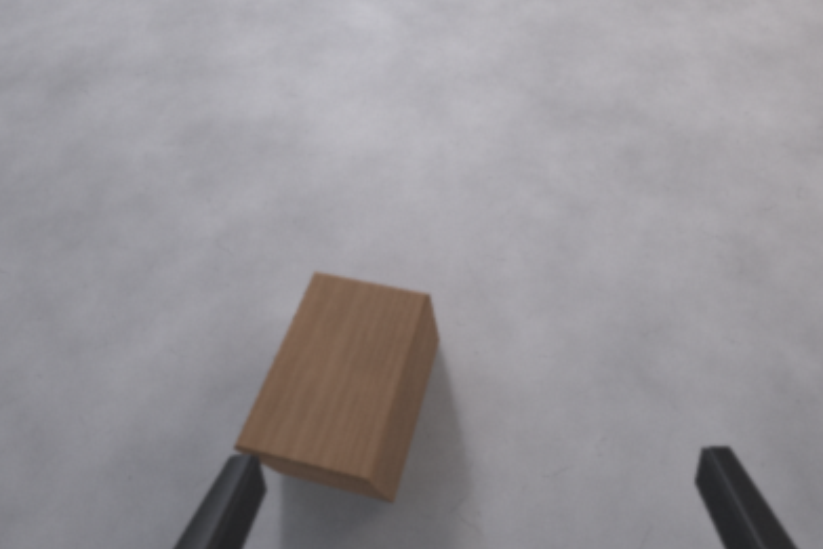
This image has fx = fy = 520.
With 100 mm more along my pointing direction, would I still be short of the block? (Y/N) N
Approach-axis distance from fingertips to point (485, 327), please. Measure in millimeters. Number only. 135
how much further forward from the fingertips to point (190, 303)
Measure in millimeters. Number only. 151
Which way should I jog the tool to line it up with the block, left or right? left
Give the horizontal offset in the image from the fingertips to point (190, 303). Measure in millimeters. left: 156
